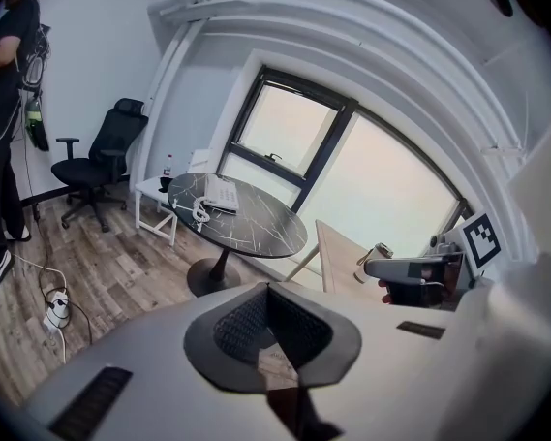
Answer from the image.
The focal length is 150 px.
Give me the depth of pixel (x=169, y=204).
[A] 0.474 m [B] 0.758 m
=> A
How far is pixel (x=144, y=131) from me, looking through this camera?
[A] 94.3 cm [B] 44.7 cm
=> A
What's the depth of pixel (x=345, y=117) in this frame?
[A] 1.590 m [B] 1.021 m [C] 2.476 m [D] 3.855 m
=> B
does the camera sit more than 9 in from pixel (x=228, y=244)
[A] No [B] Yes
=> B
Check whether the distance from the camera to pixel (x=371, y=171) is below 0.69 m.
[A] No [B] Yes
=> A
